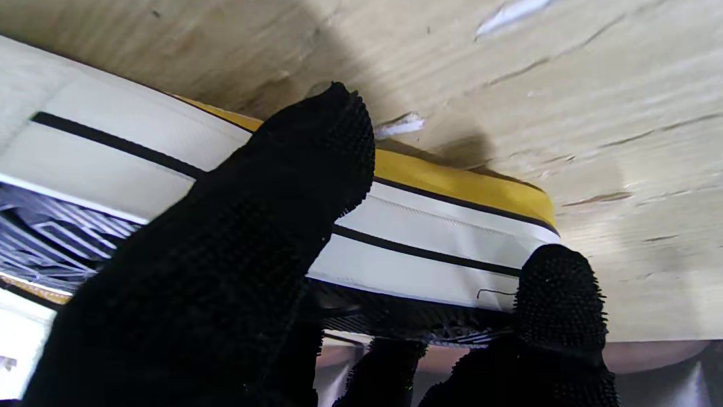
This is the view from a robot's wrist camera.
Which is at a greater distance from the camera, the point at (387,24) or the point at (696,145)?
The point at (696,145)
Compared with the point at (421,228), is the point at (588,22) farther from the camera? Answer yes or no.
No
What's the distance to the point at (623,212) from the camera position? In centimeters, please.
13.7 cm
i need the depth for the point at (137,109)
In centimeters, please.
9.6 cm
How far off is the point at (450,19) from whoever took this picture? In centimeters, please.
7.7 cm
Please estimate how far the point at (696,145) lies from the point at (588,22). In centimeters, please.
5.7 cm
